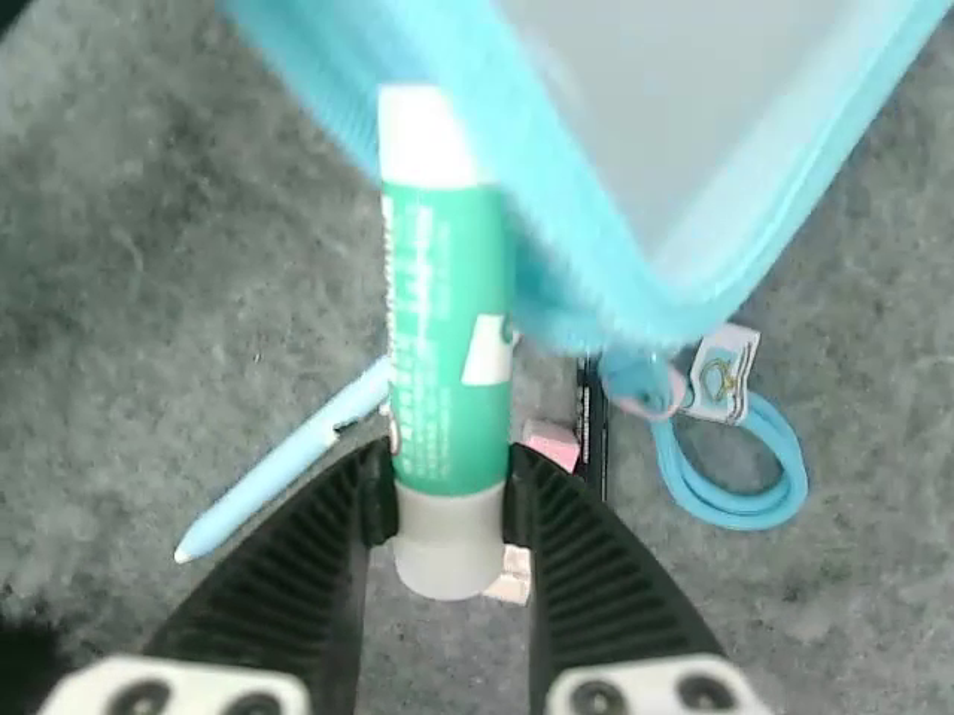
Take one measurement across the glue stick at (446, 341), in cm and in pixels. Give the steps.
Actual size ≈ 2.1 cm
Opposite edges: (389, 343), (514, 339)
Size in pixels = √((514 − 389)² + (343 − 339)²) = 125 px
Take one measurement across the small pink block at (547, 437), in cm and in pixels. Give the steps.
Actual size ≈ 1.9 cm
Opposite edges: (525, 423), (577, 456)
Size in pixels = √((577 − 525)² + (456 − 423)²) = 62 px
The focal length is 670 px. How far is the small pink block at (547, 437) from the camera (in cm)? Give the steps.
Distance from the camera = focal length × actual size / size in pixels = 670 × 1.9 / 62 = 20.5 cm
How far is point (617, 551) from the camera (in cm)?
9.8
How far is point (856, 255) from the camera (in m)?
0.209
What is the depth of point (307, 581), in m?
0.091
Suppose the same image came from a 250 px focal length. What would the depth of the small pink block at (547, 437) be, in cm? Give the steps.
Distance from the camera = focal length × actual size / size in pixels = 250 × 1.9 / 62 = 7.7 cm
